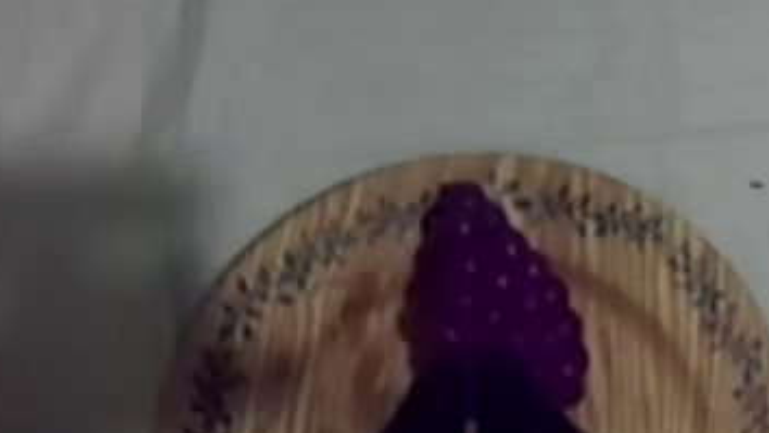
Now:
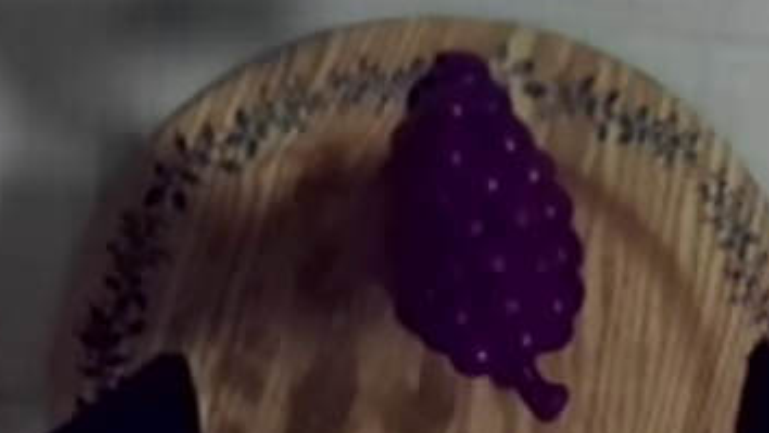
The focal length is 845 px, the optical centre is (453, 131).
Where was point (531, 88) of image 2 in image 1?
[519, 202]
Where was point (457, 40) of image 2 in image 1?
[454, 172]
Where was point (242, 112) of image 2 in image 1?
[289, 253]
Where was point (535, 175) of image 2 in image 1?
[534, 270]
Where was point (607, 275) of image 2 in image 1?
[604, 343]
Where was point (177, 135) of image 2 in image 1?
[238, 279]
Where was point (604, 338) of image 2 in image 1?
[611, 394]
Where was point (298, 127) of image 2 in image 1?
[337, 261]
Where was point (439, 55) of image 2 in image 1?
[442, 187]
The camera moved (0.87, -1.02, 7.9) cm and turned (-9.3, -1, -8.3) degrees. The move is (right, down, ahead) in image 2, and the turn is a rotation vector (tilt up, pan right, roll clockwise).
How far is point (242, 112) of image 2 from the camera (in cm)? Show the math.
Match in image 1: (289, 253)
Lens distortion: small
Without the rotation = (289, 253) rotated by (9.3, 1, 8.3) degrees = (300, 92)
Parallax in x = 300 − 242 = 58 px
Pixels from centre = 300 − 453 = -153 px
Depth = (focal length × move right − pixels from centre × move ahead) / parallax = (845 × 0.87 − (-153) × 7.9) / 58 = (735.15 − (-1208.7)) / 58 = 1943.85 / 58 = 33.5 cm
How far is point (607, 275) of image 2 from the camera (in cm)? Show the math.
Match in image 1: (604, 343)
Lens distortion: too large to triangulate
Depth by eye ≈ 34.5 cm
